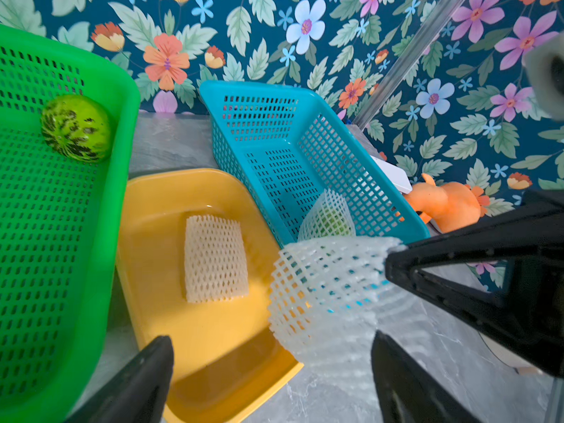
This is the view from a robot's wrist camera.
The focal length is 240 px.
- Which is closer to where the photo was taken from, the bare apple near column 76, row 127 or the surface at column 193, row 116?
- the bare apple near column 76, row 127
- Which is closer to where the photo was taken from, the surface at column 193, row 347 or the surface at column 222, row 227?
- the surface at column 193, row 347
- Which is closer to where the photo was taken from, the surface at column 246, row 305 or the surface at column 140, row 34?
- the surface at column 246, row 305
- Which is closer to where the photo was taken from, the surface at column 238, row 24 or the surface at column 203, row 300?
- the surface at column 203, row 300
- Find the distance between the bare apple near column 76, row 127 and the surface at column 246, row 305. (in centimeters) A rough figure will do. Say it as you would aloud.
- twenty-eight centimetres
